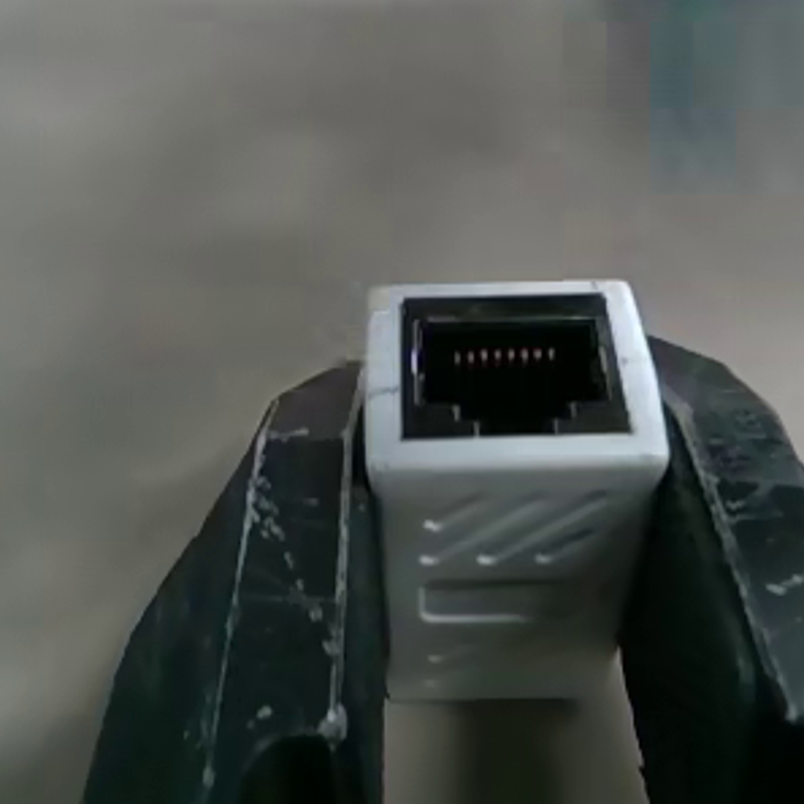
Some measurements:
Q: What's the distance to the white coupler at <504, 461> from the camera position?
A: 7.4cm.
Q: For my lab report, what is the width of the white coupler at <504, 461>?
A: 2.0cm.
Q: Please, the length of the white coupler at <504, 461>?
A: 3.4cm.
